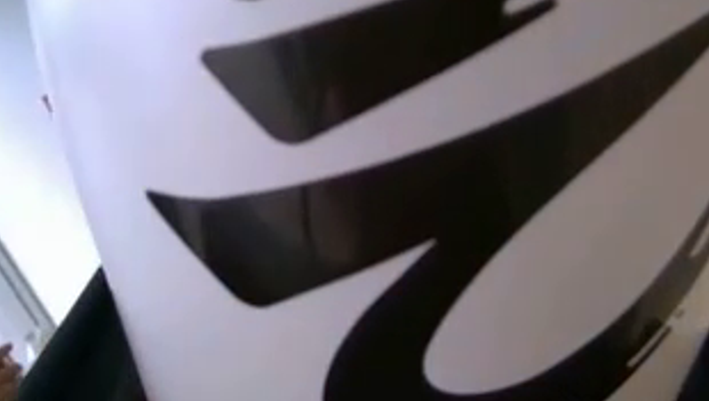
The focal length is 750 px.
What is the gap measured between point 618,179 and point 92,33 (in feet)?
0.130

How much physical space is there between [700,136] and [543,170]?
0.012 meters

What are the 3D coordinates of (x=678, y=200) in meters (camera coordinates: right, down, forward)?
(0.025, 0.000, 0.059)

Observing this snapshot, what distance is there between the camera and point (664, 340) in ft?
0.222

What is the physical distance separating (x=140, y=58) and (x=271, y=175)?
0.012m

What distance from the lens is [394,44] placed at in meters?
0.050

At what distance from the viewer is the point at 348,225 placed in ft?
0.185

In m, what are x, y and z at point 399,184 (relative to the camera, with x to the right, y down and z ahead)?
(0.003, -0.001, 0.055)

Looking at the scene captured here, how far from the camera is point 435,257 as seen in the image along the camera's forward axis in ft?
0.189

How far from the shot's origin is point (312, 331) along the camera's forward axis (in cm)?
6.2

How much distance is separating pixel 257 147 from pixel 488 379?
28mm

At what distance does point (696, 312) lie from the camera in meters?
0.069

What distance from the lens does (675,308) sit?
0.066 metres

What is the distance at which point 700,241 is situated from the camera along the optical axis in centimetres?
6.2

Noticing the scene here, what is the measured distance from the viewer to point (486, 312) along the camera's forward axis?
0.060 metres

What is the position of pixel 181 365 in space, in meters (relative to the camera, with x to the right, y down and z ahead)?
(-0.016, 0.015, 0.070)

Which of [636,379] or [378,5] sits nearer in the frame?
[378,5]

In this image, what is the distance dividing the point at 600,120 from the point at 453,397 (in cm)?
2.7
